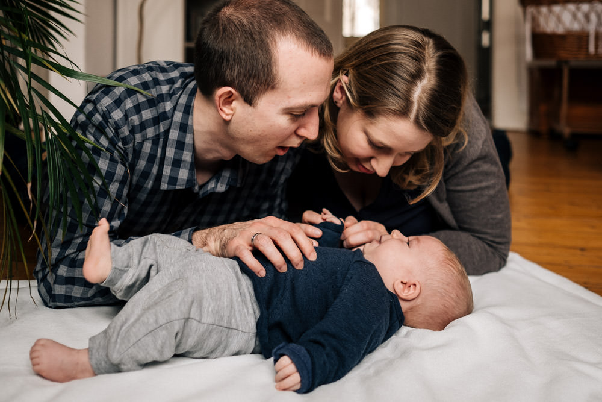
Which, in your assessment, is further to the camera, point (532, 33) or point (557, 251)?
point (532, 33)

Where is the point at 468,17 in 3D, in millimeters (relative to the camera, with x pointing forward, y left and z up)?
(5746, -1815, 1981)

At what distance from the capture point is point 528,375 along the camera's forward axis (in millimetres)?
962

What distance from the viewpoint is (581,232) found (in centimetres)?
223

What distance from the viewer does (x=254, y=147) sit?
1.24 m

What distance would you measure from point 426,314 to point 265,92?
0.61 metres

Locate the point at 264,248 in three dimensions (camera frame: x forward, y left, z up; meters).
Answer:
(1.07, 0.07, -0.10)

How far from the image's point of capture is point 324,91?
47.3 inches

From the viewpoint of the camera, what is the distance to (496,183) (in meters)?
1.56

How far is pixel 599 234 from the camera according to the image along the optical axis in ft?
7.27

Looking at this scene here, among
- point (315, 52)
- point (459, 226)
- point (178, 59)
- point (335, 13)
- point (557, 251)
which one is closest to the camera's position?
point (315, 52)

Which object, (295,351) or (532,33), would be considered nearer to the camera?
(295,351)

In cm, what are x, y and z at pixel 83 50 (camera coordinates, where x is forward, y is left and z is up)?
(216, 88, 61)

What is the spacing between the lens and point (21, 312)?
3.72ft

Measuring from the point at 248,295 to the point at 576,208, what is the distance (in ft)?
7.10

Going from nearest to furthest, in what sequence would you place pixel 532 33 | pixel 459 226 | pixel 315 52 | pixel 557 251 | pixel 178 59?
pixel 315 52 < pixel 459 226 < pixel 557 251 < pixel 178 59 < pixel 532 33

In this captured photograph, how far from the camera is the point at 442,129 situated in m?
1.31

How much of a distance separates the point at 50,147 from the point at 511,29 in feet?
18.9

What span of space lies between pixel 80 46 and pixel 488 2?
481 cm

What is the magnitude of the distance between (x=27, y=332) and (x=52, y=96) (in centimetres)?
136

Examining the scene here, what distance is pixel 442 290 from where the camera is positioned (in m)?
1.18

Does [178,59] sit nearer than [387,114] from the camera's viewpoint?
No

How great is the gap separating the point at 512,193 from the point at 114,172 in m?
2.44
